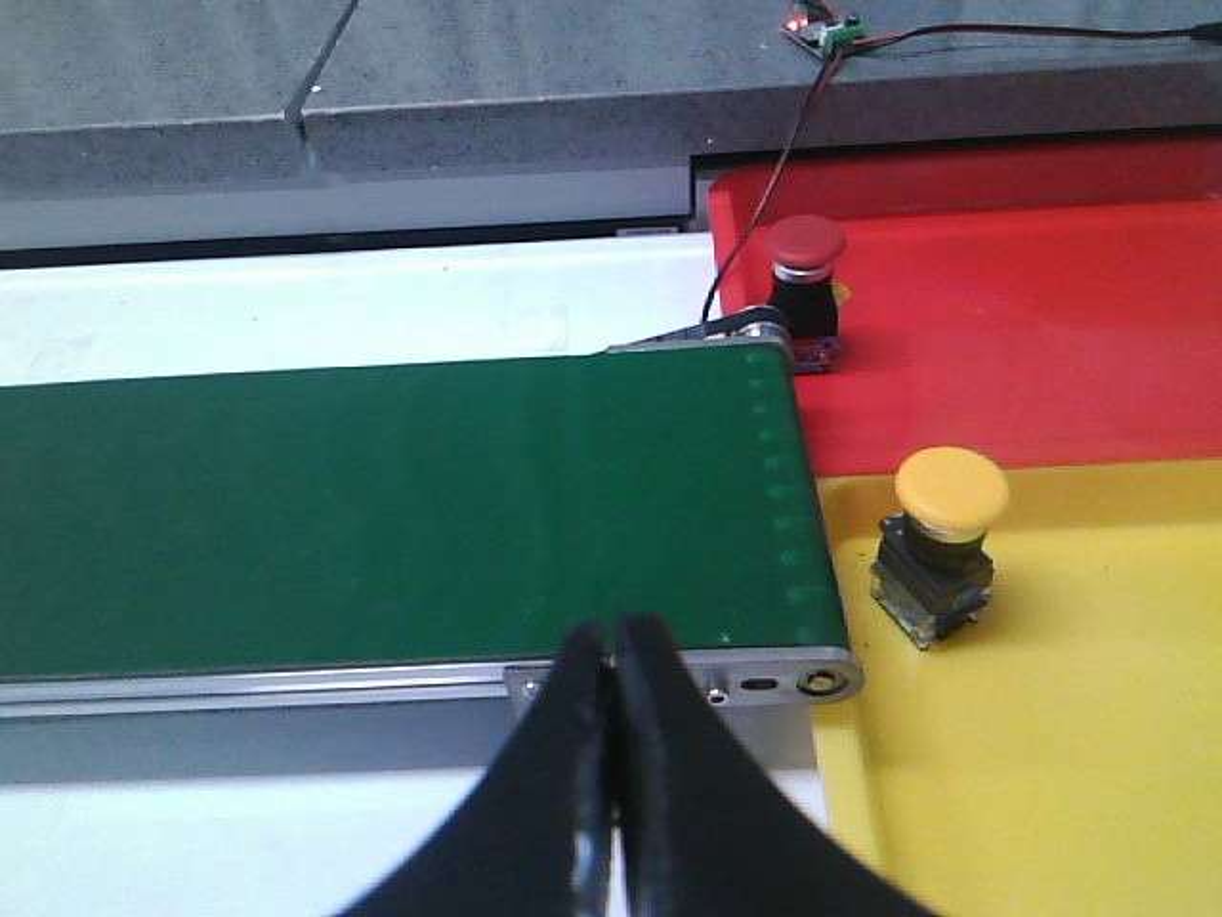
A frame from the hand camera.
For the red button @ <804, 243>, the width is 0.035 metres.
